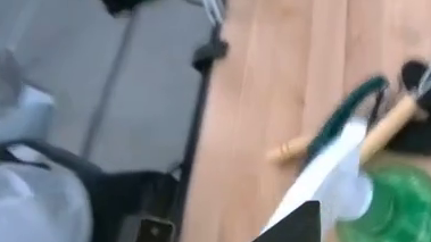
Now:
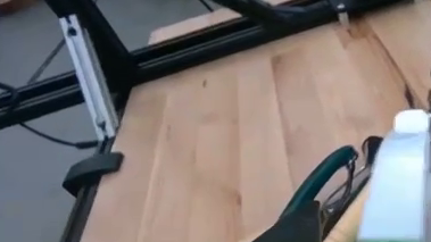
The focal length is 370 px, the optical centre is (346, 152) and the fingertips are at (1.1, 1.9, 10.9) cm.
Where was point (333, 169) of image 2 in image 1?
[363, 96]
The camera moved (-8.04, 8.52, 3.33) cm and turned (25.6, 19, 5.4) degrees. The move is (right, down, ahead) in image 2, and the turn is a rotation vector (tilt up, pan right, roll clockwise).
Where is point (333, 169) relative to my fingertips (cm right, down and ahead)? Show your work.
In image 1: (363, 96)
Lens distortion: small
With the camera's turn undone = (363, 96) rotated by (-25.6, -19, -5.4) degrees = (236, 273)
Parallax in y = 273 - 169 = 104 px
Pixels from centre = 273 - 152 = 121 px
Depth = (focal length × move down - pixels from centre × move ahead) / parallax = (370 × 8.52 - 121 × 3.33) / 104 = (3152.4 - 402.93) / 104 = 2749.47 / 104 = 26.4 cm
Right of the camera = (x - centre x) × depth / focal length = (333 - 346) × 26.4 / 370 = -0.9 cm
Down from the camera = (y - centre y) × depth / focal length = (169 - 152) × 26.4 / 370 = 1.2 cm
From the fingertips = (right, down, depth) - fingertips = (-0.9, 1.2, 26.4) - (1.1, 1.9, 10.9) = (-2.0, -0.7, 15.5) cm
Between the fingers? no
